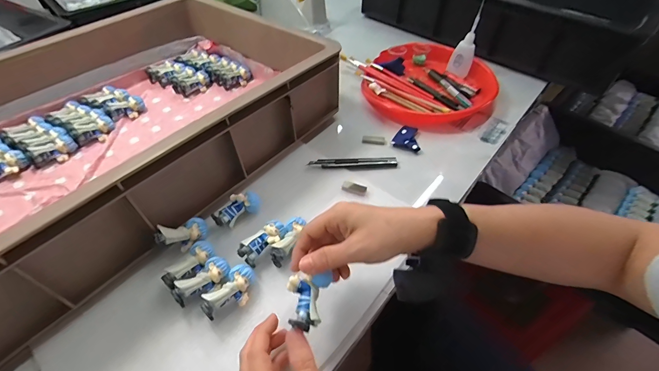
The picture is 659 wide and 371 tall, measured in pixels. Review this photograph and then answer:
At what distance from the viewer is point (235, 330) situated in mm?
323

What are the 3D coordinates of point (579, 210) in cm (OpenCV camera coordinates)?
(22.7, 2.3, 28.8)

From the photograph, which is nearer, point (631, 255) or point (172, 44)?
point (631, 255)

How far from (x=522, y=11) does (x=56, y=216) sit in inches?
29.70

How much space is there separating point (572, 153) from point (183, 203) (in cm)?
89.6

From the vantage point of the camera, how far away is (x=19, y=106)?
524 mm

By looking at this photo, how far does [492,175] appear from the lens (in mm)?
681

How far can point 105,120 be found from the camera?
51.9 centimetres

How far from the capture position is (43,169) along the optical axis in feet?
1.546

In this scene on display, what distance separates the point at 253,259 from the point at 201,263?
5.8 cm

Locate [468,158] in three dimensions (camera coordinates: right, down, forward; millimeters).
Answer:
(215, -42, 490)

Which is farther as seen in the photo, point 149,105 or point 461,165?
point 149,105

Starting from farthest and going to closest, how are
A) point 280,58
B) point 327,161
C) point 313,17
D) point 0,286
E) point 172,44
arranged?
point 313,17
point 172,44
point 280,58
point 327,161
point 0,286

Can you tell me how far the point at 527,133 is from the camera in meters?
0.764

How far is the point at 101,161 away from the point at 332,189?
363 mm

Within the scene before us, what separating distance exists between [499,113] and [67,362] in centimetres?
68.6

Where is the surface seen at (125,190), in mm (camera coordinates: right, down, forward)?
(-205, 6, 311)

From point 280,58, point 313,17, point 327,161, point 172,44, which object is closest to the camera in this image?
point 327,161

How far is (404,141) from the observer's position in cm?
52.4

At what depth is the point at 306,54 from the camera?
517 mm

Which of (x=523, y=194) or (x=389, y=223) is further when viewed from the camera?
(x=523, y=194)

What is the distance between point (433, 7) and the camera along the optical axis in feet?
2.276

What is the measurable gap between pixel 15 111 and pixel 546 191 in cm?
105.0
